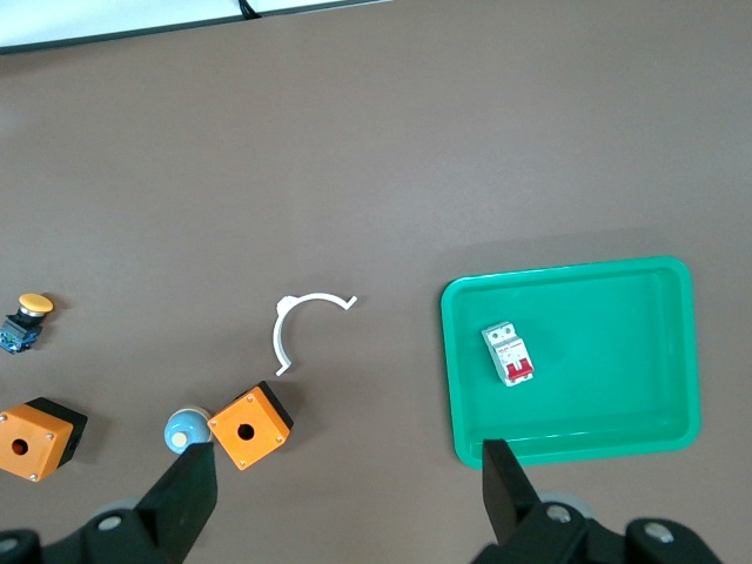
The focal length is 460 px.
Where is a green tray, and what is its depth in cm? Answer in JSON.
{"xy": [606, 328], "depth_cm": 62.9}
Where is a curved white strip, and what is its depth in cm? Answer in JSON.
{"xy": [288, 302], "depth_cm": 63.0}
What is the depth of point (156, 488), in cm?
12.0
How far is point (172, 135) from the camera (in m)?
0.63
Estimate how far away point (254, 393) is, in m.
0.59
